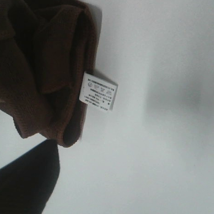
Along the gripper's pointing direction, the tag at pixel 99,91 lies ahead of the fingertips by 0.077 m.
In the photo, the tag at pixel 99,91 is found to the left of the gripper.
